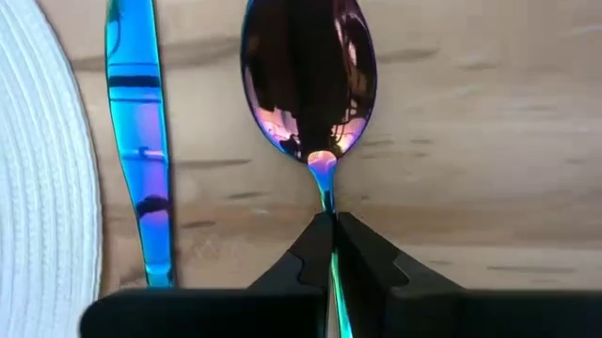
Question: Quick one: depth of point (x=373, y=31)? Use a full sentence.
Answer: Measured from the camera, point (x=373, y=31) is 4 in away.

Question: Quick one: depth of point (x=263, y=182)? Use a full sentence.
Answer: Measured from the camera, point (x=263, y=182) is 4 in away.

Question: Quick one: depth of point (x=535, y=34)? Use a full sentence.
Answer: Measured from the camera, point (x=535, y=34) is 4 in away.

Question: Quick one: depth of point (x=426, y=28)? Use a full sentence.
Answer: Measured from the camera, point (x=426, y=28) is 4 in away.

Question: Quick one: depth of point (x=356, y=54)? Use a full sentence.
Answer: Measured from the camera, point (x=356, y=54) is 4 in away.

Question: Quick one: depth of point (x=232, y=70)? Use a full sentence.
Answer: Measured from the camera, point (x=232, y=70) is 4 in away.

